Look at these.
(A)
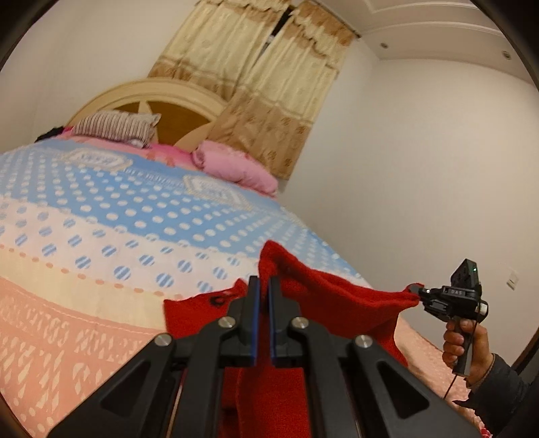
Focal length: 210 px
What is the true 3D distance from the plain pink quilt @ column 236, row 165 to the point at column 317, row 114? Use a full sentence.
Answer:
A string stretched from the plain pink quilt @ column 236, row 165 to the point at column 317, row 114 would measure 98.2 centimeters.
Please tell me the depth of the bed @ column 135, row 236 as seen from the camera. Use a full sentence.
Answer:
The z-distance from the camera to the bed @ column 135, row 236 is 33.8 centimeters.
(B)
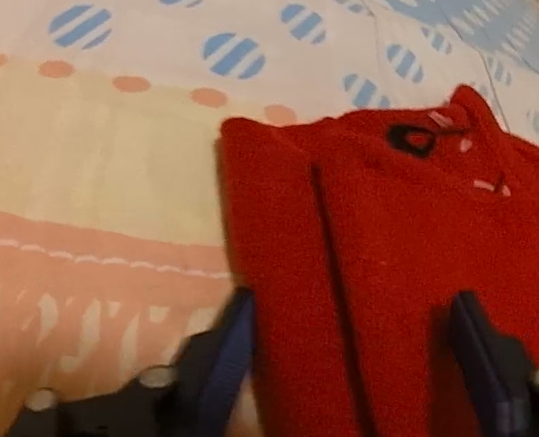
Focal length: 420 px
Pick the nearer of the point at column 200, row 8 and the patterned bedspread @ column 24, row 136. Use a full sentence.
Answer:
Of the point at column 200, row 8 and the patterned bedspread @ column 24, row 136, the one in front from the camera's view is the patterned bedspread @ column 24, row 136.
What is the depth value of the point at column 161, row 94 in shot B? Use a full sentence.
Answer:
Along the camera's viewing axis, the point at column 161, row 94 in shot B is 14.5 centimeters out.
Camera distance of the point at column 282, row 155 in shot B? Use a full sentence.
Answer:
Along the camera's viewing axis, the point at column 282, row 155 in shot B is 13.2 centimeters out.
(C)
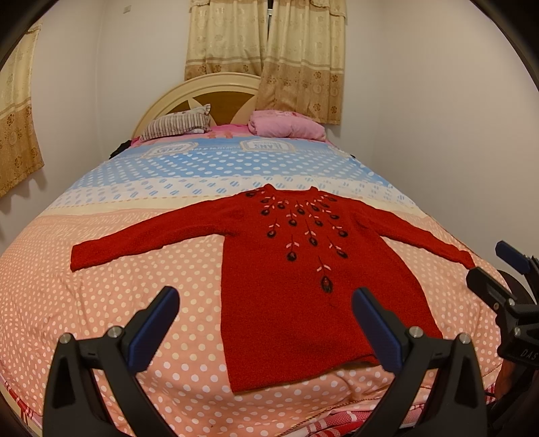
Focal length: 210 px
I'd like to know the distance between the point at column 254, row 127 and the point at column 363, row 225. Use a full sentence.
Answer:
The straight-line distance between the point at column 254, row 127 and the point at column 363, row 225 is 111.8 centimeters.
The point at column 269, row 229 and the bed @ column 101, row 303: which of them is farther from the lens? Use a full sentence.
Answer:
Of the pair the point at column 269, row 229 and the bed @ column 101, row 303, the one farther out is the point at column 269, row 229.
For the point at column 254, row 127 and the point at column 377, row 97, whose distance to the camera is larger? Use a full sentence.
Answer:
Ranking the point at column 254, row 127 and the point at column 377, row 97 by depth, the farther comes out as the point at column 377, row 97.
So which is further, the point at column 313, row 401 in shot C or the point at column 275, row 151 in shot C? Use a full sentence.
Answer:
Between the point at column 313, row 401 in shot C and the point at column 275, row 151 in shot C, the more distant from the lens is the point at column 275, row 151 in shot C.
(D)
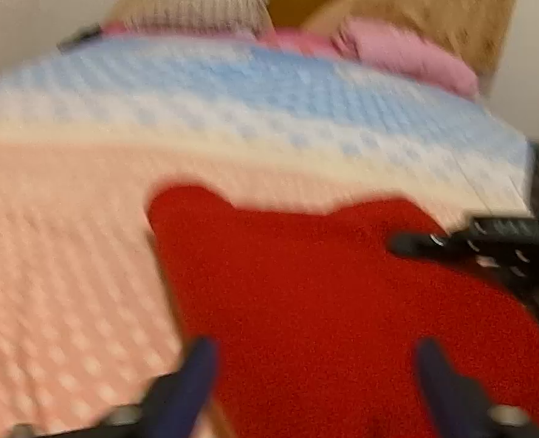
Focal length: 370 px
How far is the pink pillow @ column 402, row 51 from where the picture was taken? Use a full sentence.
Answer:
Relative to the camera, the pink pillow @ column 402, row 51 sits at a depth of 117.8 centimeters.
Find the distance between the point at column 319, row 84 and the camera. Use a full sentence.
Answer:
The estimated depth of the point at column 319, row 84 from the camera is 81.7 centimeters.
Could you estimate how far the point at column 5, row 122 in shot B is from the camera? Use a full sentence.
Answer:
From where the picture was taken, the point at column 5, row 122 in shot B is about 11.5 centimeters away.
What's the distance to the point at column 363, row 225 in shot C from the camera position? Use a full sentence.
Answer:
The point at column 363, row 225 in shot C lies at roughly 42.0 centimeters from the camera.
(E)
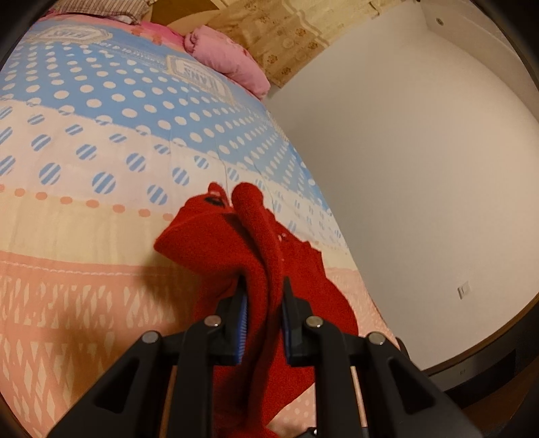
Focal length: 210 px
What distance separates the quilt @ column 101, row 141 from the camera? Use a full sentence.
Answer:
The camera sees the quilt @ column 101, row 141 at a depth of 18.1 centimeters.
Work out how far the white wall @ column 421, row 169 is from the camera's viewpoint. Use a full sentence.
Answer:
The depth of the white wall @ column 421, row 169 is 93.6 centimeters.
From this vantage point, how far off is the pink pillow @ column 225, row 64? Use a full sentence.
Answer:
The range from the camera to the pink pillow @ column 225, row 64 is 72.8 centimeters.
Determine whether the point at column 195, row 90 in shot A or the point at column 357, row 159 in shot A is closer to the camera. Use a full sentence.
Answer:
Between the point at column 195, row 90 in shot A and the point at column 357, row 159 in shot A, the one closer to the camera is the point at column 195, row 90 in shot A.
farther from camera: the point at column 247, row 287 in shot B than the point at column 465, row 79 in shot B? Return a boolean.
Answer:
false
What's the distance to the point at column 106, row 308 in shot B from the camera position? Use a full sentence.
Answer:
The camera is separated from the point at column 106, row 308 in shot B by 10.0 centimeters.
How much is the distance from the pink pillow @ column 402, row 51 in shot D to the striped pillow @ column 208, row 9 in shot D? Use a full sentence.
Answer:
The direct distance between the pink pillow @ column 402, row 51 in shot D and the striped pillow @ column 208, row 9 in shot D works out to 77.6 centimeters.
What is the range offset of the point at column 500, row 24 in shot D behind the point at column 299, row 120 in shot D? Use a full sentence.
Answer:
Relative to the point at column 299, row 120 in shot D, the point at column 500, row 24 in shot D is further back by 81.5 centimeters.
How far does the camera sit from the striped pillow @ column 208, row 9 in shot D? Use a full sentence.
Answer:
The depth of the striped pillow @ column 208, row 9 in shot D is 132.3 centimeters.
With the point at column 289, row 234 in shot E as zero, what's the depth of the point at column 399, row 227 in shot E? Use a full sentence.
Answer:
How much farther the point at column 399, row 227 in shot E is than the point at column 289, row 234 in shot E from the camera: 65.8 centimeters.
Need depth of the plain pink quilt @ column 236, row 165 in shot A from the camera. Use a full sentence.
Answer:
The scene depth at the plain pink quilt @ column 236, row 165 in shot A is 113.1 centimeters.
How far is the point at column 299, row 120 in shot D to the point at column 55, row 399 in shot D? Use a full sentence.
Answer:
A string stretched from the point at column 299, row 120 in shot D to the point at column 55, row 399 in shot D would measure 50.4 centimeters.
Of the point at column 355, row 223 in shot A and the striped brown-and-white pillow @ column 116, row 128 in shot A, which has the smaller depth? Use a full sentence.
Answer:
Comparing the point at column 355, row 223 in shot A and the striped brown-and-white pillow @ column 116, row 128 in shot A, the smaller distance from the camera belongs to the striped brown-and-white pillow @ column 116, row 128 in shot A.
